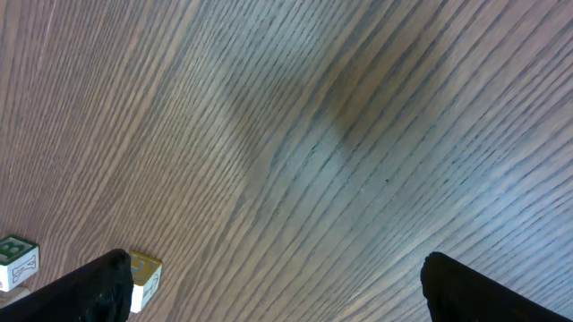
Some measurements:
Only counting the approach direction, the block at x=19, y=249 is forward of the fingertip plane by 12.7 cm.
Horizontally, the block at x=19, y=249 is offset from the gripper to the left.
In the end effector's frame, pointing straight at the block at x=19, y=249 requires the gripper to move down.
